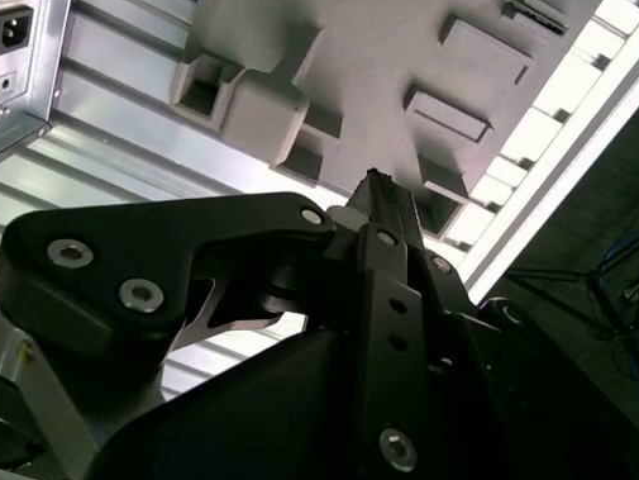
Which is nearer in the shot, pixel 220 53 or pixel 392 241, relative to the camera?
pixel 392 241

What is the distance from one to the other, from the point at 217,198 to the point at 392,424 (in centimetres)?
6.0

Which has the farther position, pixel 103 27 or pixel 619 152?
pixel 619 152

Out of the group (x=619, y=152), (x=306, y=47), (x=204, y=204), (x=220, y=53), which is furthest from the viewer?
(x=619, y=152)

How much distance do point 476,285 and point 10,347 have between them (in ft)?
1.223

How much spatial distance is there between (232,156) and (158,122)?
2.18 inches

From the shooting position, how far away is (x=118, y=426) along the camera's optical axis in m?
0.069

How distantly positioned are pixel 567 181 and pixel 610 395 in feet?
5.095

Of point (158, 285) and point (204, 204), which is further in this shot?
point (204, 204)

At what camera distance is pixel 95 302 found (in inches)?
2.90

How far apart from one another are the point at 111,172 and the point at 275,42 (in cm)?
16.2

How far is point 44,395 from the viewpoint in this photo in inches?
2.97

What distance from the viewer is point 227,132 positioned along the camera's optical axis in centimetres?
20.2

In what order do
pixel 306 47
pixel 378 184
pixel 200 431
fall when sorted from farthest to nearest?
pixel 306 47 > pixel 378 184 > pixel 200 431

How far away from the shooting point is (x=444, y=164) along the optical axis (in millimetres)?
348

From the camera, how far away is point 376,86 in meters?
0.323

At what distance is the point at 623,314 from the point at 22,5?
120.2 centimetres

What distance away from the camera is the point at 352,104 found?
0.331 metres

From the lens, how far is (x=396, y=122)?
33.5cm

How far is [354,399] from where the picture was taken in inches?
2.80

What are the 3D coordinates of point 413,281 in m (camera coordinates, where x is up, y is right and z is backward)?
(-0.010, 0.023, -0.122)

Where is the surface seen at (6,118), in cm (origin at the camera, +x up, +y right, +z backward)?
(7.8, -20.0, -32.8)

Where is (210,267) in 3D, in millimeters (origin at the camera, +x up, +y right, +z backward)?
(-6, -22, -101)
